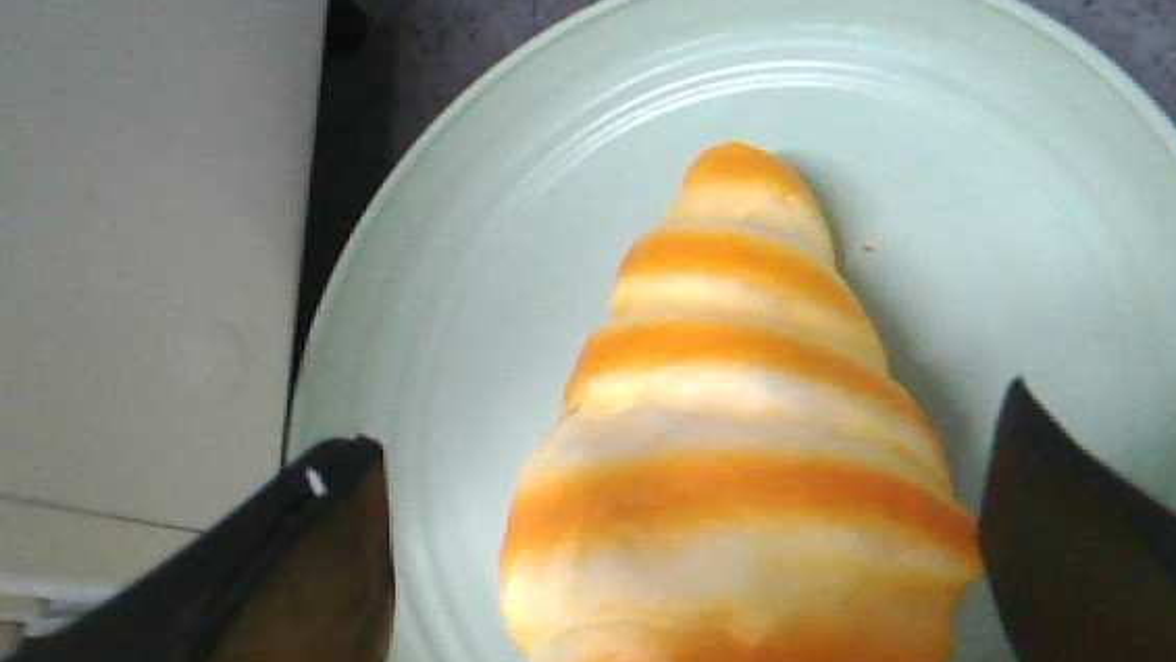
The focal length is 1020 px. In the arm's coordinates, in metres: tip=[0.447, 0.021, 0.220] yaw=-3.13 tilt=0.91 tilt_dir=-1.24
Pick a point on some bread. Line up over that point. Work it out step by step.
Bread: pixel (739, 479)
Going straight down, the gripper lands at: (786, 562)
Offset right in the picture: about -0.006 m
Offset up in the picture: about 0.012 m
Picture right, in the arm's axes = (cos(yaw), sin(yaw)) = (cos(-3.13), sin(-3.13)) = (-1.000, -0.012)
Picture up, in the arm's axes = (-sin(yaw), cos(yaw)) = (0.012, -1.000)
Move = offset right * picture right + offset up * picture up = -0.006 * (-1.000, -0.012) + 0.012 * (0.012, -1.000) = (0.006, -0.012) m
New position = tip + move = (0.447, 0.021) + (0.006, -0.012) = (0.453, 0.009) m
Length of the move = sqrt(0.006^2 + (-0.012)^2) = 0.013 m
Lined up already (within 0.02 m)? 0.013 < 0.02, so yes
